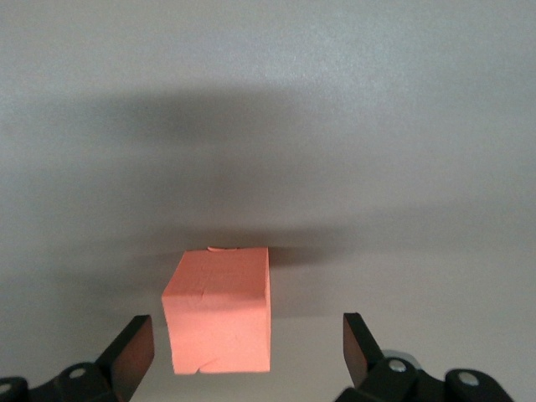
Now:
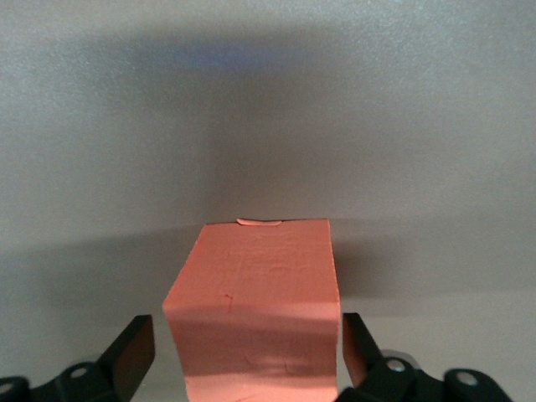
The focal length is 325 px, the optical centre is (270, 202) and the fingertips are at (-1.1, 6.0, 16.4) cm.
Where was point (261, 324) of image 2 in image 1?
[221, 309]
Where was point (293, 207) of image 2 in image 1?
[245, 238]
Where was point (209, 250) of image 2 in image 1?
[189, 266]
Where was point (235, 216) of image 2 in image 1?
[206, 245]
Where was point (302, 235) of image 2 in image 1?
[250, 256]
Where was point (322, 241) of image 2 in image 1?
[261, 260]
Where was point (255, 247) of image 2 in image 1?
[219, 264]
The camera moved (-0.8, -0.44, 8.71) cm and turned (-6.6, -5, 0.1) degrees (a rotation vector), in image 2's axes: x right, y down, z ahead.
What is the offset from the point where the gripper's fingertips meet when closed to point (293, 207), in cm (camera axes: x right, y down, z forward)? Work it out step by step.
In image 1: (245, 238)
Lens distortion: small, but the shift is too small to rely on once the turn is undone
Estimated depth ≈ 15.6 cm
Right of the camera = (x - centre x) * depth / focal length = (293 - 270) * 15.6 / 325 = 1.1 cm
Down from the camera = (y - centre y) * depth / focal length = (207 - 202) * 15.6 / 325 = 0.2 cm
From the fingertips = (right, down, depth) - fingertips = (1.1, 0.2, 15.6) - (-1.1, 6.0, 16.4) = (2.2, -5.8, -0.8) cm
Would closing now pinch that exact spot? no
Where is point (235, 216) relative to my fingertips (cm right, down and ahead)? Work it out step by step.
In image 1: (206, 245)
Lens distortion: small
Corrected for the turn = (206, 245) rotated by (6.6, 5, -0.1) degrees = (236, 207)
Shift in y = 207 - 216 = -9 px, too small to triangulate
Estimated depth ≈ 16.1 cm
Right of the camera = (x - centre x) * depth / focal length = (235 - 270) * 16.1 / 325 = -1.7 cm
Down from the camera = (y - centre y) * depth / focal length = (216 - 202) * 16.1 / 325 = 0.7 cm
From the fingertips = (right, down, depth) - fingertips = (-1.7, 0.7, 16.1) - (-1.1, 6.0, 16.4) = (-0.6, -5.3, -0.3) cm
Would closing now pinch that exact spot? no
